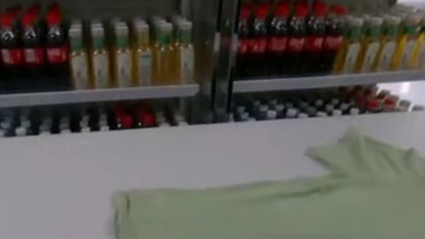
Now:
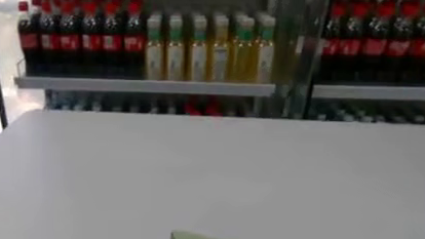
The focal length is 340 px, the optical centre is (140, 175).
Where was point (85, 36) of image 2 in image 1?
[4, 50]
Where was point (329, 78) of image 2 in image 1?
[244, 74]
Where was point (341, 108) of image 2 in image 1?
[256, 99]
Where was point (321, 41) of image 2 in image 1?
[234, 41]
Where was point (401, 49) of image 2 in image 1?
[299, 45]
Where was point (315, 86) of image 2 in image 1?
[234, 83]
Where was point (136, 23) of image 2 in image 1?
[57, 33]
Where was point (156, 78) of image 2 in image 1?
[84, 88]
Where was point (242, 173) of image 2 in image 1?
[191, 185]
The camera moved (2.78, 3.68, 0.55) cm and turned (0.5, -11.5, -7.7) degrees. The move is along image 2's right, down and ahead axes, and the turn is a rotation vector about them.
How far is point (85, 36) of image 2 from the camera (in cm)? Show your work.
Match in image 1: (4, 50)
Lens distortion: small
With the camera's turn undone = (4, 50) rotated by (-0.5, 11.5, 7.7) degrees = (95, 48)
Parallax in y = 48 - 36 = 12 px
Pixels from centre = 48 - 175 = -127 px
Depth = (focal length * move down - pixels from centre * move ahead) / parallax = (340 * 3.68 - (-127) * 0.55) / 12 = (1251.2 - (-69.85)) / 12 = 1321.05 / 12 = 110.1 cm
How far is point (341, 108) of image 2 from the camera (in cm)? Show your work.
Match in image 1: (256, 99)
Lens distortion: small
With the camera's turn undone = (256, 99) rotated by (-0.5, 11.5, 7.7) degrees = (349, 117)
Parallax in y = 117 - 108 = 9 px, too small to triangulate
Depth ~ 128.6 cm
